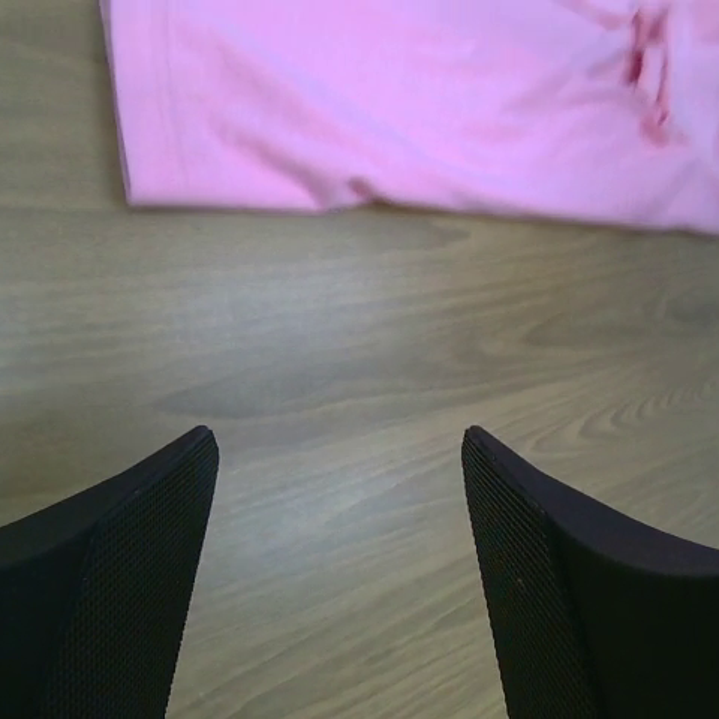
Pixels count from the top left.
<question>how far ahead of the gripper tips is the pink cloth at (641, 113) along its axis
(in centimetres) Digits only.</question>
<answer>34.6</answer>
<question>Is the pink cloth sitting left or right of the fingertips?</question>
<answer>right</answer>
